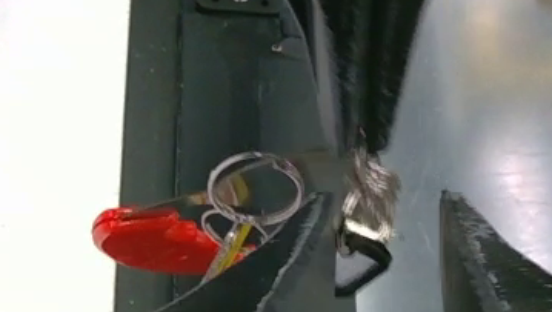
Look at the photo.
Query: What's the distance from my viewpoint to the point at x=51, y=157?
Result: Roughly 19.5 inches
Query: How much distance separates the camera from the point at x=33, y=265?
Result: Roughly 18.5 inches
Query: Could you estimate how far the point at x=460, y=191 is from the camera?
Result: Roughly 21.2 inches
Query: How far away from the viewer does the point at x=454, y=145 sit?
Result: Roughly 21.7 inches
